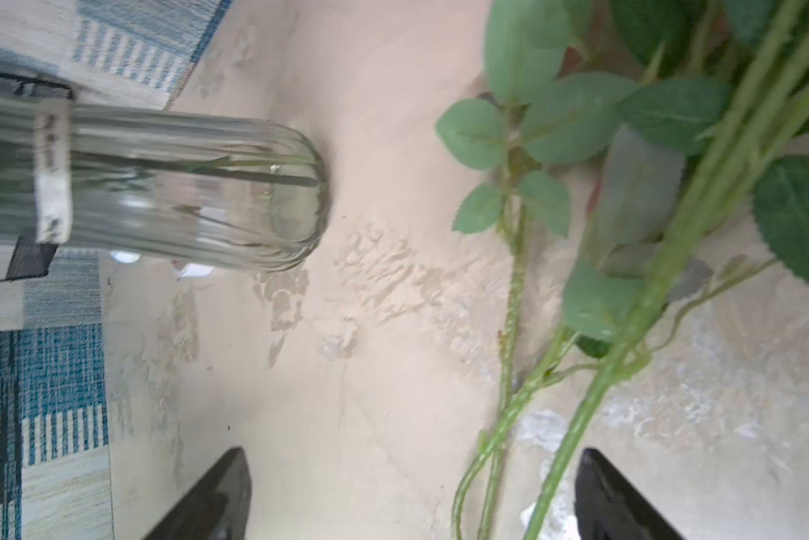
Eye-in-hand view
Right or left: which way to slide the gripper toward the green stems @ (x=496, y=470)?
right

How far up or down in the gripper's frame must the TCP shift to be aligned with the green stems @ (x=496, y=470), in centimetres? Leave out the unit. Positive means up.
-9.2

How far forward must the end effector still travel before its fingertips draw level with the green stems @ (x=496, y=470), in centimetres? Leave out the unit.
7.0

